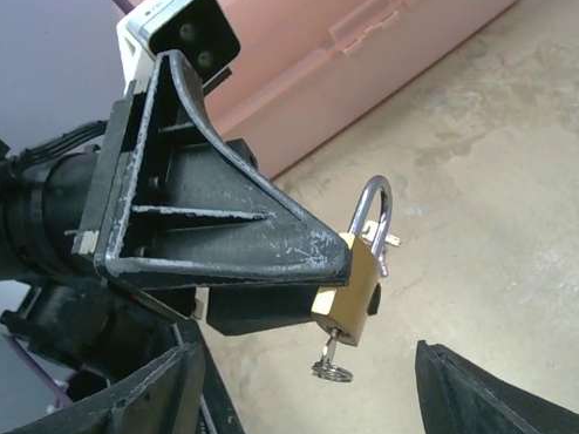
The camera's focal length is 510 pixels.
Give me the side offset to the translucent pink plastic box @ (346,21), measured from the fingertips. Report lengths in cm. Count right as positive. +3.2
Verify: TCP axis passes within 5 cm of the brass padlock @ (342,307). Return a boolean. true
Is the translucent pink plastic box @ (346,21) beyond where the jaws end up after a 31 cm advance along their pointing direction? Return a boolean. true
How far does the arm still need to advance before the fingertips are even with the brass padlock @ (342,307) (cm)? 2.2
